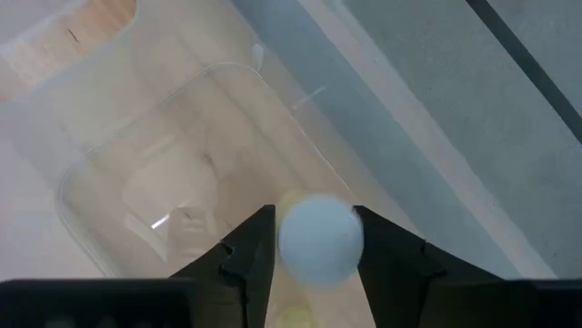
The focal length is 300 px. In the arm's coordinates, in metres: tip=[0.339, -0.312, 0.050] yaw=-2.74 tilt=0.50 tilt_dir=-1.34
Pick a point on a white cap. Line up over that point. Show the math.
White cap: pixel (317, 239)
Where the gripper would land: (317, 215)
Offset right in the image ≈ -0.004 m
Offset up in the image ≈ -0.007 m
Image right, in the arm's axes = (cos(yaw), sin(yaw)) = (cos(-2.74), sin(-2.74)) = (-0.920, -0.391)
Image up, in the arm's axes = (-sin(yaw), cos(yaw)) = (0.391, -0.920)
Move = offset right × image right + offset up × image up = -0.004 × (-0.920, -0.391) + (-0.007) × (0.391, -0.920) = (0.001, 0.008) m
New position = tip + move = (0.339, -0.312) + (0.001, 0.008) = (0.340, -0.304) m
Length of the move = √(0.001² + 0.008²) = 0.008 m
Lined up before moving (within 0.02 m)? 0.008 < 0.02, so yes
